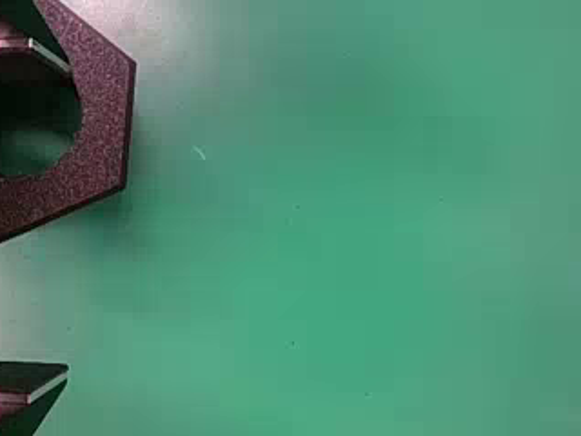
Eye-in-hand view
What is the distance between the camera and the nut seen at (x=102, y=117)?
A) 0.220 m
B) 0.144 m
B
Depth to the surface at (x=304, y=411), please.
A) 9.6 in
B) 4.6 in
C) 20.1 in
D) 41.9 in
A
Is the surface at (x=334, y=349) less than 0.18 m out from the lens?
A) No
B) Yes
A
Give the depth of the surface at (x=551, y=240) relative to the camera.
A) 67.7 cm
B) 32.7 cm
B
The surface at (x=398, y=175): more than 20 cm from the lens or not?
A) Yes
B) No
A
